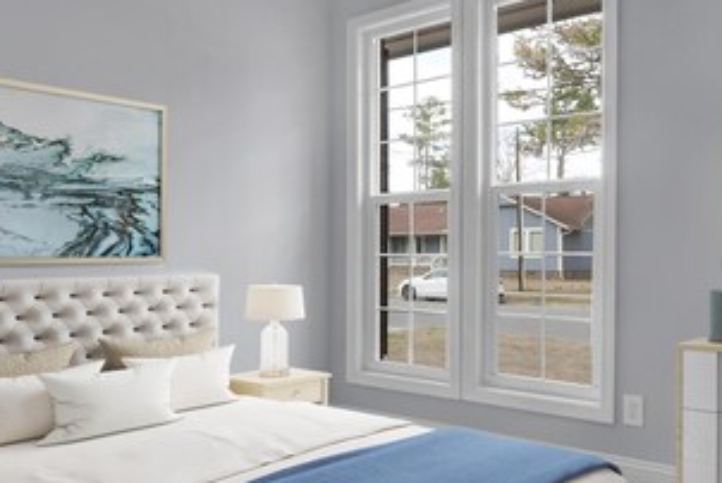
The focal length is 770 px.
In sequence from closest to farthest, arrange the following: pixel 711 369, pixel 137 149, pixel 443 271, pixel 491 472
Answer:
1. pixel 491 472
2. pixel 711 369
3. pixel 137 149
4. pixel 443 271

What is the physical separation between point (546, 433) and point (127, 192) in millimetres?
2712

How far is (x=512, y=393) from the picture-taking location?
4579mm

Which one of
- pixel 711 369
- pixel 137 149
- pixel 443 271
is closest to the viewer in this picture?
pixel 711 369

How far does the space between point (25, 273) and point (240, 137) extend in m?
1.65

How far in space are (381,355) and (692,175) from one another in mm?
2310

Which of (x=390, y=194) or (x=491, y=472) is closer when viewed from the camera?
(x=491, y=472)

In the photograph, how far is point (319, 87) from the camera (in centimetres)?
539

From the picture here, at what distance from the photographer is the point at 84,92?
156 inches

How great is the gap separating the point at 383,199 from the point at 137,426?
2.59 m

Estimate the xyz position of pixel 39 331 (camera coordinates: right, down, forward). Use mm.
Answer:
(-1546, 431, 3597)

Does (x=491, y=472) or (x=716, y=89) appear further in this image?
(x=716, y=89)

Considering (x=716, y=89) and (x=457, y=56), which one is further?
(x=457, y=56)

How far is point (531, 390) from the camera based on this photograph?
4.56m

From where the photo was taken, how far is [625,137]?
4.16 metres

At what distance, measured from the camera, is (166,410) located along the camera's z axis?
3.31 metres

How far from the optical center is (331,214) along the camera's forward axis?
543cm

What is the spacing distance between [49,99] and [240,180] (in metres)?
1.33

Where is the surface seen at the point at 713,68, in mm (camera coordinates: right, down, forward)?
(1710, -841, 3902)

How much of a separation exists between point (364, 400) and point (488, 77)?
225 cm

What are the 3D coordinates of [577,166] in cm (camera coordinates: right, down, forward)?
(121, -42, 443)

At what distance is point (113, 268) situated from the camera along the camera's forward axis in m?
4.08

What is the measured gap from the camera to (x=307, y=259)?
17.2 feet
